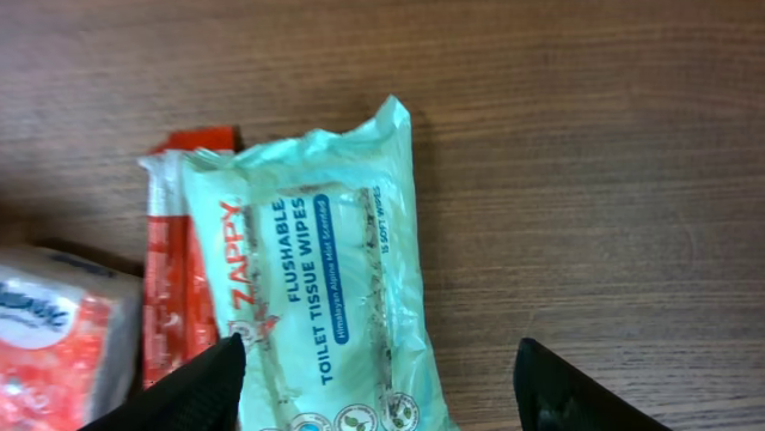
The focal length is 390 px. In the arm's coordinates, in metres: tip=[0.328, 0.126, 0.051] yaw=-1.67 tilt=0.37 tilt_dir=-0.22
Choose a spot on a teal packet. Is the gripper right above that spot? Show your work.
Teal packet: pixel (304, 213)
Spot straight below the gripper: (374, 314)
Error right in the image ≈ -0.021 m
Error up in the image ≈ 0.033 m
Image right, in the arm's axes = (cos(yaw), sin(yaw)) = (cos(-1.67), sin(-1.67)) = (-0.099, -0.995)
Image up, in the arm's axes = (-sin(yaw), cos(yaw)) = (0.995, -0.099)
Move = error right × image right + error up × image up = -0.021 × (-0.099, -0.995) + 0.033 × (0.995, -0.099) = (0.035, 0.018) m
Goal = tip + move = (0.328, 0.126) + (0.035, 0.018) = (0.363, 0.144) m
Distance to move = √(0.035² + 0.018²) = 0.039 m
Lined up (within 0.02 m)? 0.039 ≥ 0.02, so no
